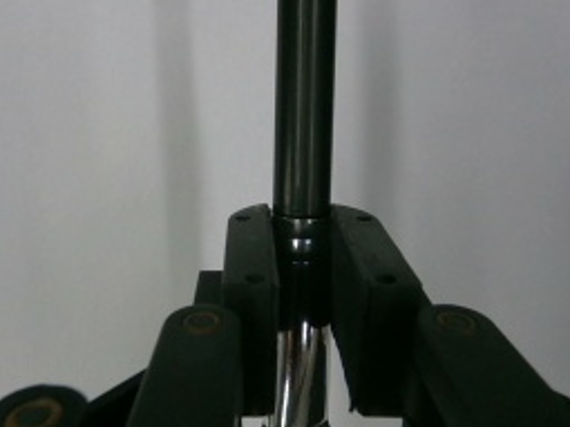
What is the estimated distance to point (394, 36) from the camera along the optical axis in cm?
18.3

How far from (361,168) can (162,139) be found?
7.7cm

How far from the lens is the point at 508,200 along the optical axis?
18.5 centimetres

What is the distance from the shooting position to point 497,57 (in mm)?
182

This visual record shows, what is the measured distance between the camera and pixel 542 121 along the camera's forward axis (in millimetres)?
183

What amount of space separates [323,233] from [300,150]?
1.6 cm

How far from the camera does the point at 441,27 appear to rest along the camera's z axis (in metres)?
0.182

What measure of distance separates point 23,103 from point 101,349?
102mm

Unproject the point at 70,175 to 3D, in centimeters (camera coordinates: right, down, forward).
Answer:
(-8.5, -1.5, 18.6)

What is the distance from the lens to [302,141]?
0.087 meters

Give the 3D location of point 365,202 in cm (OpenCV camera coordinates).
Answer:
(3.0, -0.4, 18.6)

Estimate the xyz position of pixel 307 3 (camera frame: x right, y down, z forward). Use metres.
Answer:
(0.004, -0.036, 0.083)

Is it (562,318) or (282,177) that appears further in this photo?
(562,318)

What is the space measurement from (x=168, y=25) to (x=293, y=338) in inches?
5.56

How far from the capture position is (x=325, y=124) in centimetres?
8.8

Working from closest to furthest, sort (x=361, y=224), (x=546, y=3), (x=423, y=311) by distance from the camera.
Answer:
(x=423, y=311) → (x=361, y=224) → (x=546, y=3)

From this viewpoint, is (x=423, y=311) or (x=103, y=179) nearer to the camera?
(x=423, y=311)

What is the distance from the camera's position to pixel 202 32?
0.184 meters

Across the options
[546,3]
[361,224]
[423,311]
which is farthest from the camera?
[546,3]

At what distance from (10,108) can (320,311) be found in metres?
0.161

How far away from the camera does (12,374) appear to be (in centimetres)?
18.9

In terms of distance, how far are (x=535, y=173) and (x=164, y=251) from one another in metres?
0.143

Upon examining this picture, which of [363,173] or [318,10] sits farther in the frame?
[363,173]
